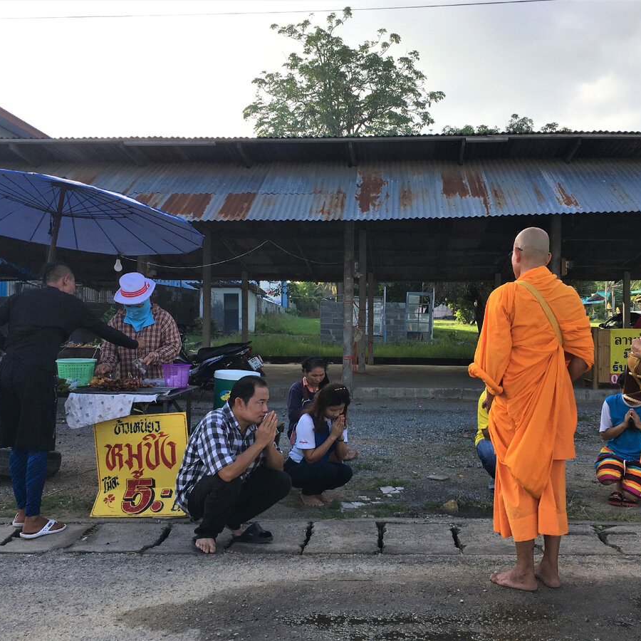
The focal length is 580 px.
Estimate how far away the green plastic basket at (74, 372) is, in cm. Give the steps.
Endpoints: (56, 362), (96, 362)
Actual size ≈ 30.6 cm
Size in pixels = 96 − 56 = 40 px
Depth = focal length × actual size / size in pixels = 580 × 30.6 / 40 = 443.7 cm
